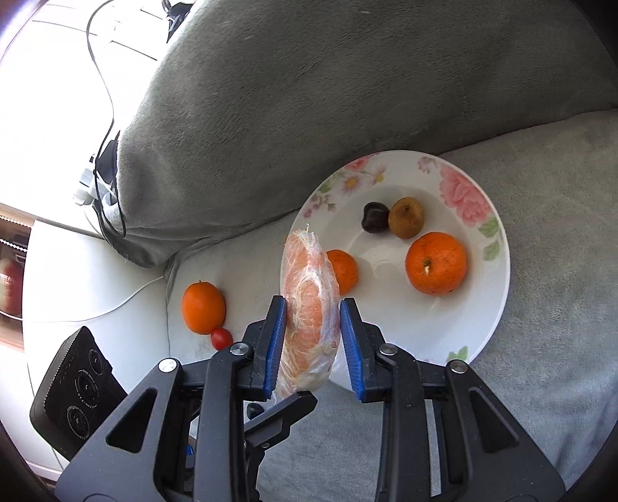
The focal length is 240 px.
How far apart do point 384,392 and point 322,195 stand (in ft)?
0.546

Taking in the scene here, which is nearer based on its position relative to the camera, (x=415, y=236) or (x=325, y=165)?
(x=415, y=236)

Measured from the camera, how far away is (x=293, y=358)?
0.365 feet

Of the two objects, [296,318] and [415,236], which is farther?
[415,236]

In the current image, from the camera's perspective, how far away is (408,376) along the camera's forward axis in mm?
63

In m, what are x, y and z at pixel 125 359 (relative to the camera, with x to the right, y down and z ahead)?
(-0.412, 0.256, 0.362)

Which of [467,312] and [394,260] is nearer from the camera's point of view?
[467,312]

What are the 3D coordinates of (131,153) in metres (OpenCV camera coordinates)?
(-0.140, -0.070, 0.137)

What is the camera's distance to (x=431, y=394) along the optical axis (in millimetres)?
63

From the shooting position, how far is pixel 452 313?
13.0 cm

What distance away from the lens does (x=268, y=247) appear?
0.278 m

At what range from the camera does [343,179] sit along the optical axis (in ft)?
0.629

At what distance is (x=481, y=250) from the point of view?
11.9 cm

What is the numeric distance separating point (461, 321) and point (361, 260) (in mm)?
96

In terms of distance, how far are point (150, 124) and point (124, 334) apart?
0.492m

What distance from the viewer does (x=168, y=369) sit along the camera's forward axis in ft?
0.204

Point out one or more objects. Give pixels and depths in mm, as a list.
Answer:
- small mandarin (344, 270): 175 mm
- cherry tomato (221, 338): 277 mm
- orange kumquat-like fruit (204, 307): 283 mm
- brownish fruit (406, 217): 153 mm
- floral plate (498, 278): 104 mm
- large mandarin (437, 263): 124 mm

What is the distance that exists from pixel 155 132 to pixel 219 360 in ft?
0.477
